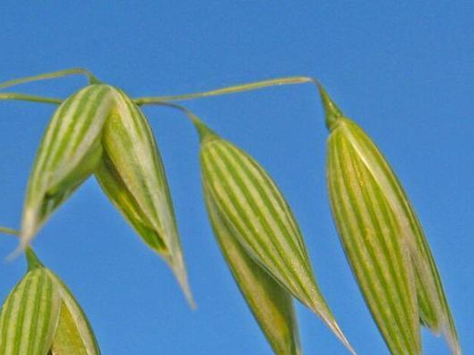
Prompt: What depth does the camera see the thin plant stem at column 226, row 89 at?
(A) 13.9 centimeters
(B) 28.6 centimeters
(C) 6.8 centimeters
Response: A

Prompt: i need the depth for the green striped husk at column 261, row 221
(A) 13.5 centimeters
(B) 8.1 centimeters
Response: A

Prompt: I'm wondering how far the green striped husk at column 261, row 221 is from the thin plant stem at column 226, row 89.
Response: 1.3 centimeters

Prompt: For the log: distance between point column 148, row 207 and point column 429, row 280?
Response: 2.9 centimeters

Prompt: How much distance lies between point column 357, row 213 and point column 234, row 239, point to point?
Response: 1.1 centimeters

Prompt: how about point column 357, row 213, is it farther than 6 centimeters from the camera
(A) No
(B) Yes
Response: B

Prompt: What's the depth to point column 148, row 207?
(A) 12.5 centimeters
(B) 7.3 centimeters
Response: A

